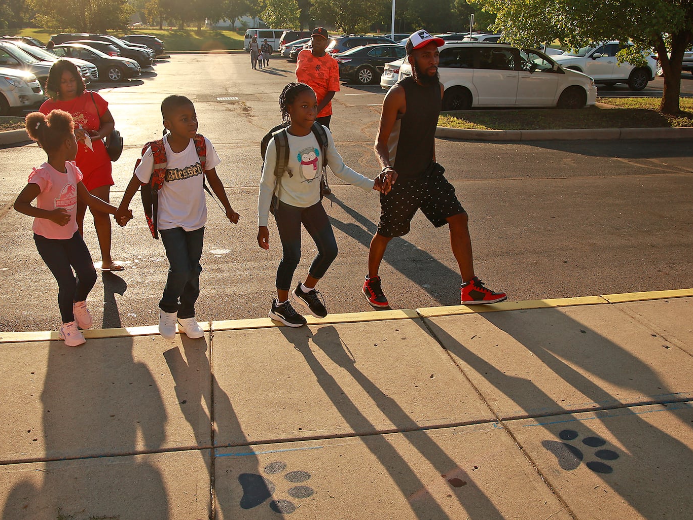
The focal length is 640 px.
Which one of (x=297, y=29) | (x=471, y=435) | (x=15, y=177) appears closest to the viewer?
(x=471, y=435)

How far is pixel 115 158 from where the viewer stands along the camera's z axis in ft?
17.9

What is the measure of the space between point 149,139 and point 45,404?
9.15m

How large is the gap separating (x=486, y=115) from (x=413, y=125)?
10.2 metres

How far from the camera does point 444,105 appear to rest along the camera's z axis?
50.5 feet

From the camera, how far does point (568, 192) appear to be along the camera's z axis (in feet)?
28.1

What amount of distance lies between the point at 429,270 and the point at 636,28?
9404 millimetres

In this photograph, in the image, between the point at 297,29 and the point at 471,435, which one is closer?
the point at 471,435

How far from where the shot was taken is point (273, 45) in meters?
48.0

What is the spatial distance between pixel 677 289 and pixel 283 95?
3.59m

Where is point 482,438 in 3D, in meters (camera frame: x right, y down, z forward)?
(0.71, 0.92, 3.33)

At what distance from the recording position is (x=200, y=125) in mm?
13643

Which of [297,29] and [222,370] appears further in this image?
[297,29]

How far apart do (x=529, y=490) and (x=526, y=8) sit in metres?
13.1

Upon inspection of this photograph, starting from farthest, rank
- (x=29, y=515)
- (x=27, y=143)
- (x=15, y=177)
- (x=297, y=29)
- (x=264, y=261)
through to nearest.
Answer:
(x=297, y=29)
(x=27, y=143)
(x=15, y=177)
(x=264, y=261)
(x=29, y=515)

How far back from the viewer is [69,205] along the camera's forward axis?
4.18m

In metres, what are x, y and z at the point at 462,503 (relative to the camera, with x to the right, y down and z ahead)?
(0.52, 1.09, 2.88)

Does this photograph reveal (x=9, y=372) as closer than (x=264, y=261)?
Yes

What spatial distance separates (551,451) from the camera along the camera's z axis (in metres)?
3.23

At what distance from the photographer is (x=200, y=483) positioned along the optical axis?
298 centimetres

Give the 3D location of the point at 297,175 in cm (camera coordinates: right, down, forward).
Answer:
(-33, -56, 425)

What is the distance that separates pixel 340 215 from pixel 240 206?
4.12 ft

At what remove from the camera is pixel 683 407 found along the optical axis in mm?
3592
